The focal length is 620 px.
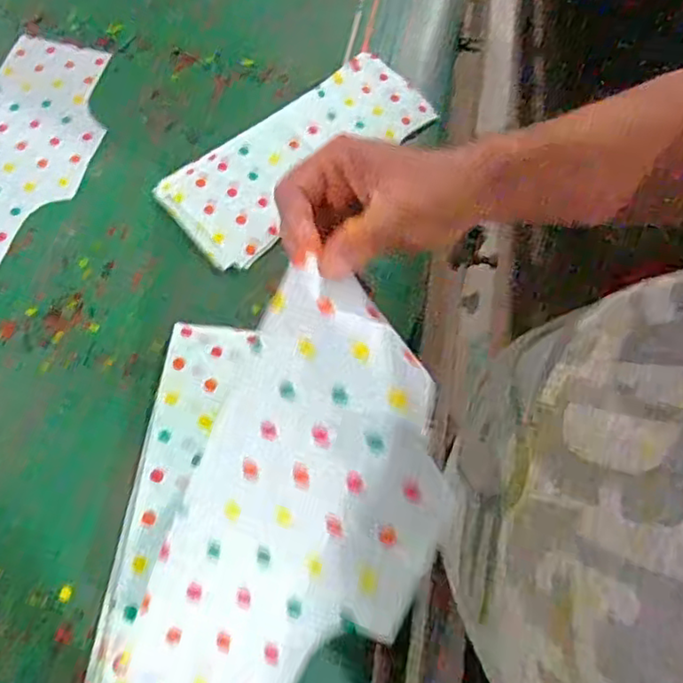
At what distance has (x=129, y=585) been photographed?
1.509 feet

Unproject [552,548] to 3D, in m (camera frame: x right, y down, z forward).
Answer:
(0.098, 0.093, 0.343)

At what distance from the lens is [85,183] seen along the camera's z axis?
565 mm

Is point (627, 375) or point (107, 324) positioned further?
point (107, 324)

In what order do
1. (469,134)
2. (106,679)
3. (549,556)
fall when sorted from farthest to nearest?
(469,134) → (106,679) → (549,556)

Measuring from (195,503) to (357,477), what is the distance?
0.11 metres

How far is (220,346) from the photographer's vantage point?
1.711 feet

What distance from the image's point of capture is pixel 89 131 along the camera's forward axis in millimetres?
581

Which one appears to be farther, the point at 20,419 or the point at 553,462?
the point at 20,419

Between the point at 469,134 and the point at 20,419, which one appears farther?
the point at 469,134

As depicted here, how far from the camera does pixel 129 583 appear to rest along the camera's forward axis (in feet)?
1.51

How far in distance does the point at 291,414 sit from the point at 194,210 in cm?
26.6

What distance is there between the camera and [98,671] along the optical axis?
0.45m

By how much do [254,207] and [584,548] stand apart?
38.2cm

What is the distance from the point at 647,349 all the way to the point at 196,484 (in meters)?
0.27

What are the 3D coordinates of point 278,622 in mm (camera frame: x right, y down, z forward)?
(-41, 155, 405)

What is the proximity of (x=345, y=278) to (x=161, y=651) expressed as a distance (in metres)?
0.26

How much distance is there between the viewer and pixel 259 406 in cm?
38.3

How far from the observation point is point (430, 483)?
369 mm

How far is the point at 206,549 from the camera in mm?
408

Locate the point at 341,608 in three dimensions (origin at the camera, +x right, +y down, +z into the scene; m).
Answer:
(-0.004, 0.140, 0.389)

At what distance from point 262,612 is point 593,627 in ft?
0.60

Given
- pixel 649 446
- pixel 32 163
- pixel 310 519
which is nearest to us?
pixel 649 446
